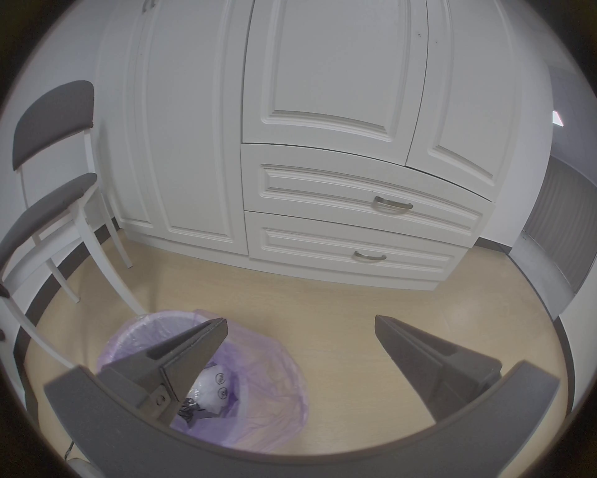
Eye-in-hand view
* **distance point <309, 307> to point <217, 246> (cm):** 38.8
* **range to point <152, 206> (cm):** 47.6
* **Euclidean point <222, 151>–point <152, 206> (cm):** 39.8
